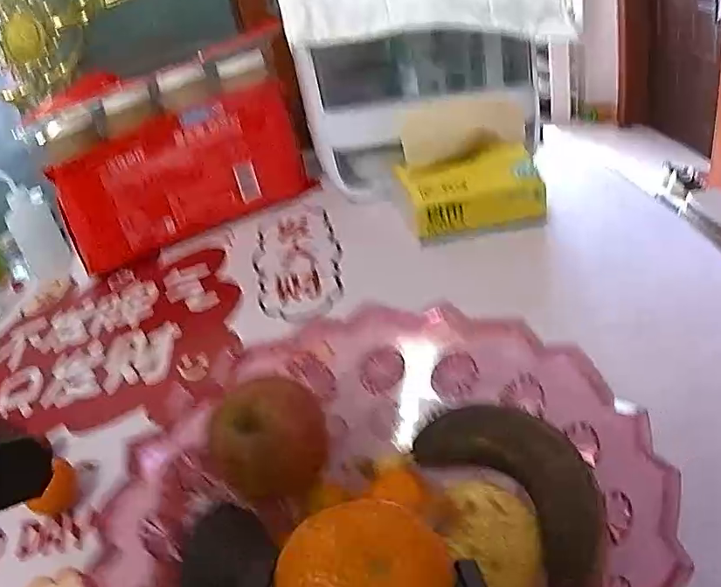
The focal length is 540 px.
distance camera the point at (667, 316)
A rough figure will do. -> 15 inches.
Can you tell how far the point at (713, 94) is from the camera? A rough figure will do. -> 87 inches.
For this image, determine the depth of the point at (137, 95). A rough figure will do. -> 21 inches.
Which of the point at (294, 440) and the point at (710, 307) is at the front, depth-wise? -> The point at (294, 440).
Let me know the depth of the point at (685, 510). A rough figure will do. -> 10 inches.
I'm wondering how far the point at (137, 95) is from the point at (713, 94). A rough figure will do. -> 109 inches.
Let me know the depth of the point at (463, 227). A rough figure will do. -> 20 inches.
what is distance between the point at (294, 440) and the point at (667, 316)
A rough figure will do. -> 12 inches.
